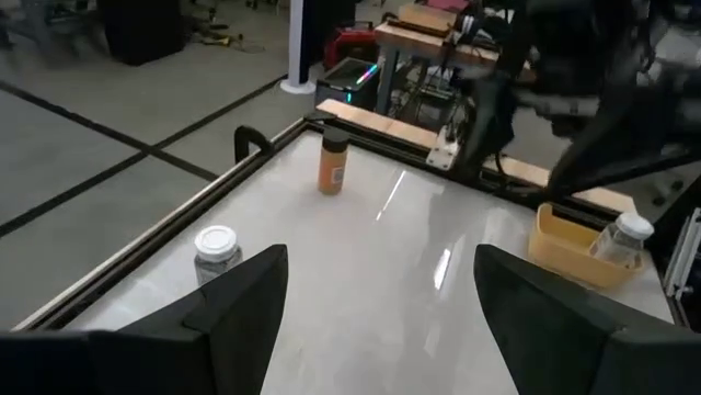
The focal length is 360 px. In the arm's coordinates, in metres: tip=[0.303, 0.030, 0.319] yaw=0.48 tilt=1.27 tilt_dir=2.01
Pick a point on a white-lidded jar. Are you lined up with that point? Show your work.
White-lidded jar: at (217, 251)
Spot straight below the gripper: below the picture
Offset right in the picture ~ -0.129 m
Offset up in the picture ~ 0.194 m
Picture right, in the arm's axes = (cos(yaw), sin(yaw)) = (cos(0.48), sin(0.48)) = (0.887, 0.462)
Picture up, in the arm's axes = (-sin(yaw), cos(yaw)) = (-0.462, 0.887)
Move = offset right * picture right + offset up * picture up = -0.129 * (0.887, 0.462) + 0.194 * (-0.462, 0.887) = (-0.204, 0.112) m
Target = tip + move = (0.303, 0.030) + (-0.204, 0.112) = (0.099, 0.142) m
Distance to move = sqrt((-0.204)**2 + 0.112**2) = 0.233 m
Lined up (within 0.02 m)? 0.233 >= 0.02, so no
